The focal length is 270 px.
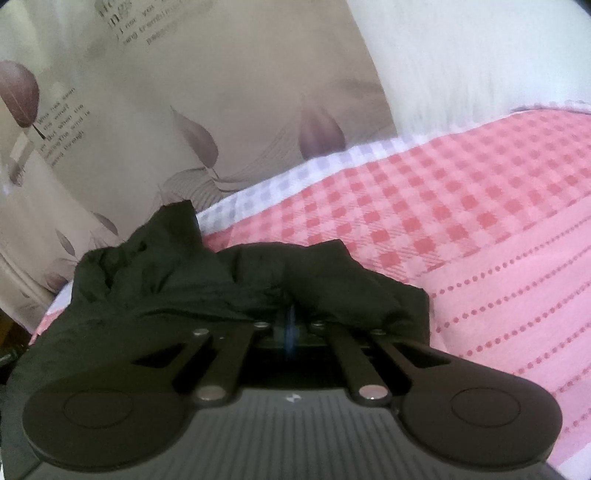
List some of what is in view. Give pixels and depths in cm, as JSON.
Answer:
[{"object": "white wall", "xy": [480, 55], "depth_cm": 21.9}, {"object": "bedspread", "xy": [480, 240], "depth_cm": 15.3}, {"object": "black garment", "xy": [185, 281], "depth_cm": 18.7}]

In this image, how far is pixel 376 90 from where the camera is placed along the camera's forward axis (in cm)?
27.5

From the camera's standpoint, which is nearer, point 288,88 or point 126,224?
point 288,88

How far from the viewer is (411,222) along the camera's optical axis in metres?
0.198

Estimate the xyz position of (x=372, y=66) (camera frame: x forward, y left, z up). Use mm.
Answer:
(256, -88, 201)

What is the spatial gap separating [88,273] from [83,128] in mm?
214

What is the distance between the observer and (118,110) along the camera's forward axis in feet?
0.965

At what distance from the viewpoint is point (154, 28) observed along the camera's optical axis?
206 millimetres

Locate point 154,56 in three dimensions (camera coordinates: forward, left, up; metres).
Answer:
(0.233, 0.159, 0.217)

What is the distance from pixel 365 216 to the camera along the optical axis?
229 millimetres

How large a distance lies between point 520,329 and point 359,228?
0.479 ft

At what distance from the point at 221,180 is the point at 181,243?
145mm

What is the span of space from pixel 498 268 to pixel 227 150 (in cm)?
31.2

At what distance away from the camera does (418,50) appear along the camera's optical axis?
0.774 ft

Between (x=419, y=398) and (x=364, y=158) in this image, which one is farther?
(x=364, y=158)

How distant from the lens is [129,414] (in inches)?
1.70

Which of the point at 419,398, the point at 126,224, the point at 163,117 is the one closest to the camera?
the point at 419,398

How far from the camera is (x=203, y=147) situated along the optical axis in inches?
12.95
